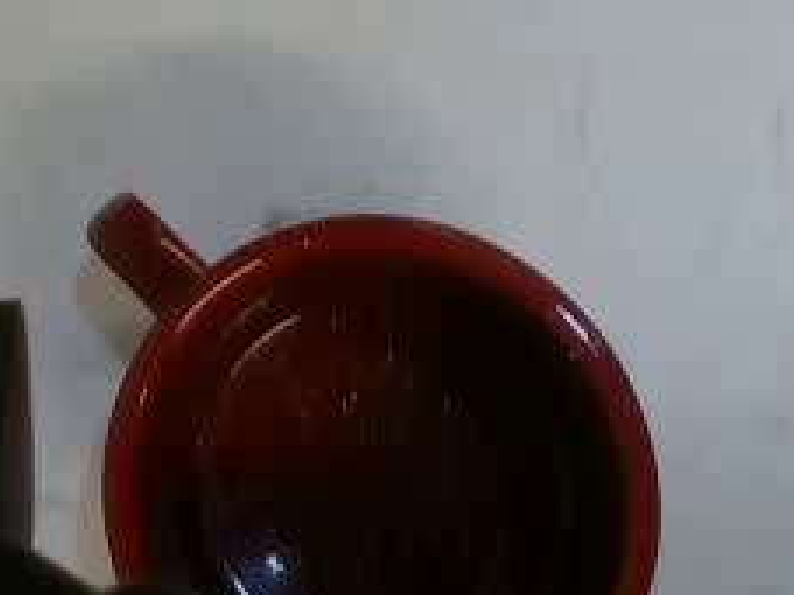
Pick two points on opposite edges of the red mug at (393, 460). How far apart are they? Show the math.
True size ≈ 9.9 cm
Endpoints: (107, 437), (654, 482)
Size in the image = √((654 − 107)² + (482 − 437)²) = 549 px
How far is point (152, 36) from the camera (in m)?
0.50
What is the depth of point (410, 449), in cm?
45.4
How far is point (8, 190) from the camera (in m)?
0.49
